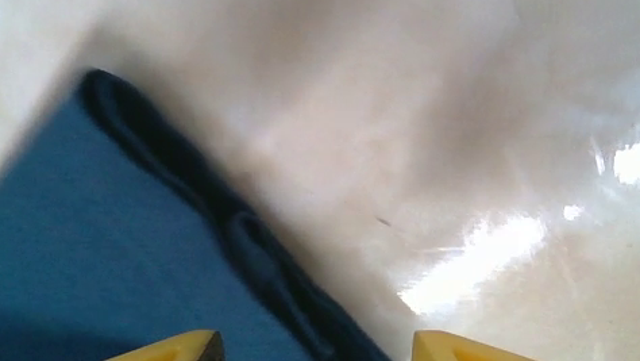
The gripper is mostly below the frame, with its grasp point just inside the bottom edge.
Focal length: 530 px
* **gripper lateral delta to the navy cloth at pixel (x=111, y=245):** Left by 5.2 centimetres.
* **end effector approach offset of the navy cloth at pixel (x=111, y=245):** 4.4 centimetres.
